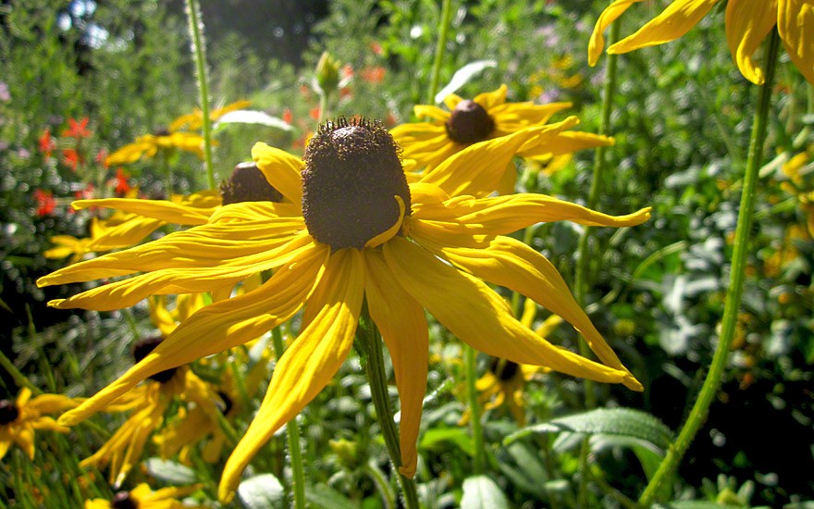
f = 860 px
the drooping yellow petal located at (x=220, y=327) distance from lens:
13 cm.
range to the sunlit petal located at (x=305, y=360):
12 cm.
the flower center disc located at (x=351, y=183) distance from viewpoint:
15 cm.
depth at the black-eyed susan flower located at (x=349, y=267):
14 cm.
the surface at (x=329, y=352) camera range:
12 cm.
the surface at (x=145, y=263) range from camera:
14 cm.
